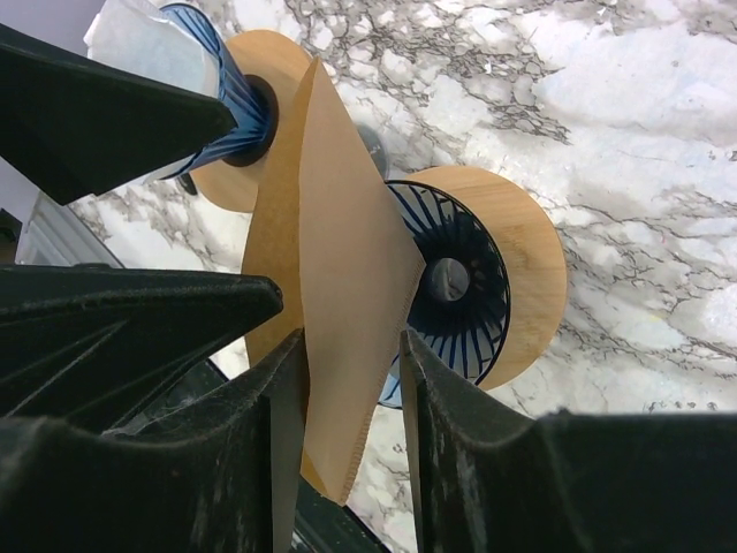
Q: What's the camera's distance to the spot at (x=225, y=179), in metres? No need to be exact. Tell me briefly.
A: Somewhere near 0.31 meters.
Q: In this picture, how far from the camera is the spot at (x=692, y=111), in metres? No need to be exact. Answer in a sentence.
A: It's about 0.30 meters away.
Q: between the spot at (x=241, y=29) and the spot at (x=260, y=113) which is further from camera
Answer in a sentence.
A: I'd go with the spot at (x=241, y=29).
